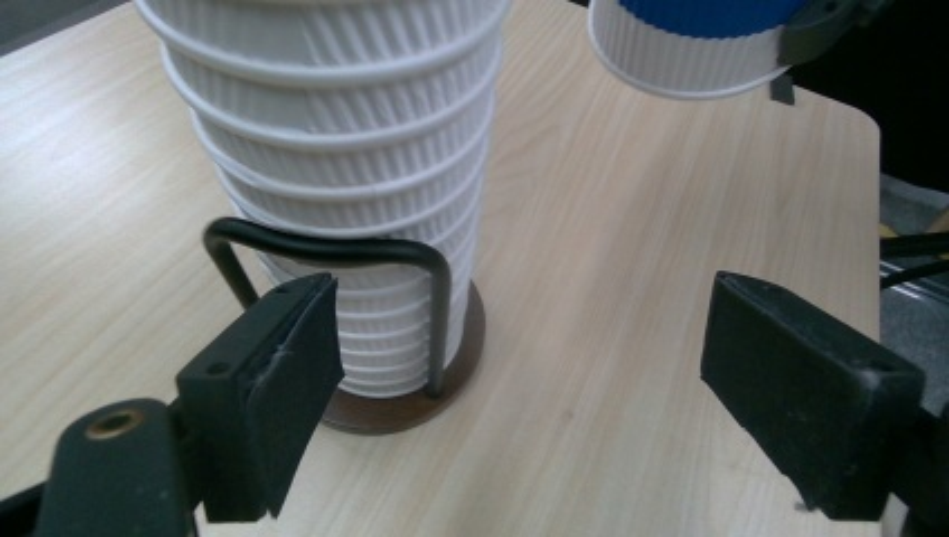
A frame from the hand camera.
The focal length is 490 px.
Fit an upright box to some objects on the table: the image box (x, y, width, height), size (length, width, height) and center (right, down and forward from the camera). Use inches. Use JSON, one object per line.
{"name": "dark metal cup holder", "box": [204, 217, 282, 217], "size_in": [3.9, 1.7, 5.0], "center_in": [-1.1, 0.8, 7.2]}

